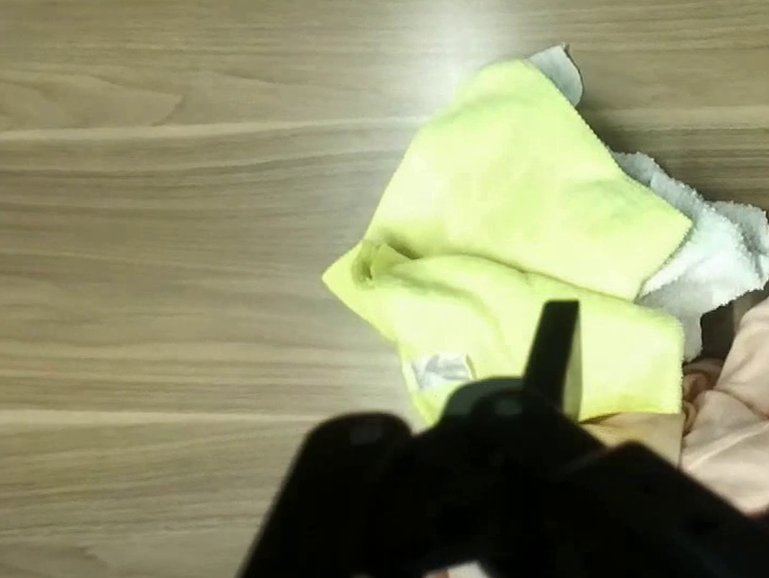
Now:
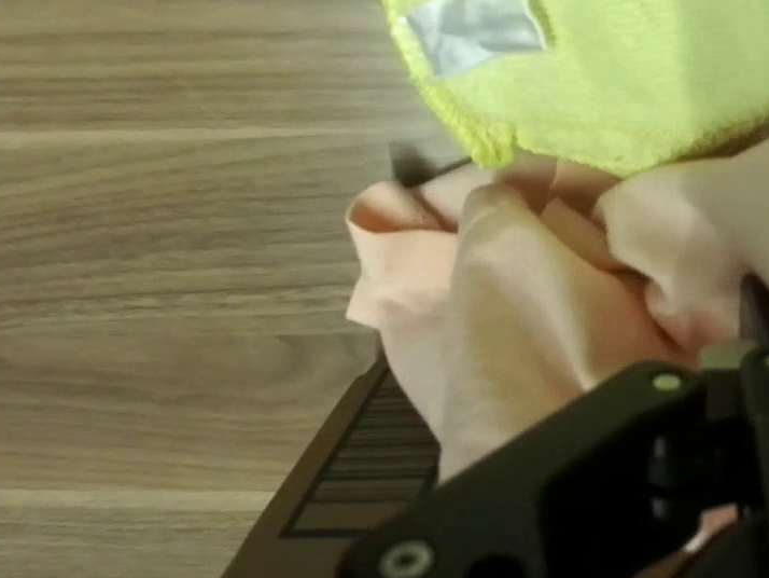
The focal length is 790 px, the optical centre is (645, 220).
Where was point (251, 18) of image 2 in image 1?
[336, 358]
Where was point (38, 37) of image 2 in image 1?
[218, 363]
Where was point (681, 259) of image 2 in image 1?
hidden
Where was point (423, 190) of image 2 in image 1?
hidden
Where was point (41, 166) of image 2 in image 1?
[192, 435]
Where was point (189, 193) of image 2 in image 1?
[274, 453]
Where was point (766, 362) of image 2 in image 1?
on the gripper
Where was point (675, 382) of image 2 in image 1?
on the gripper
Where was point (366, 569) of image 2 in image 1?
on the gripper
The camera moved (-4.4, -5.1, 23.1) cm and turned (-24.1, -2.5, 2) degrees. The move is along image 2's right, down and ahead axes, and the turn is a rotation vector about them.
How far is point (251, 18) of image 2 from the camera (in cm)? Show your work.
Match in image 1: (336, 358)
Lens distortion: small
Corrected for the turn = (336, 358) rotated by (24.1, 2.5, -2) degrees = (371, 31)
Disparity in x = 371 − 251 = 120 px
Pixels from centre = 371 − 645 = -274 px
Depth = (focal length × move right − pixels from centre × move ahead) ÷ disparity = (790 × (-4.4) − (-274) × 23.1) ÷ 120 = (-3476 − (-6329.4)) ÷ 120 = 2853.4 ÷ 120 = 23.8 cm
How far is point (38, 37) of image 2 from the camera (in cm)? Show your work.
Match in image 1: (218, 363)
Lens distortion: small
Corrected for the turn = (218, 363) rotated by (24.1, 2.5, -2) degrees = (257, 40)
Disparity in x = 257 − 38 = 219 px
Pixels from centre = 257 − 645 = -388 px
Depth = (focal length × move right − pixels from centre × move ahead) ÷ disparity = (790 × (-4.4) − (-388) × 23.1) ÷ 219 = (-3476 − (-8962.8)) ÷ 219 = 5486.8 ÷ 219 = 25.1 cm
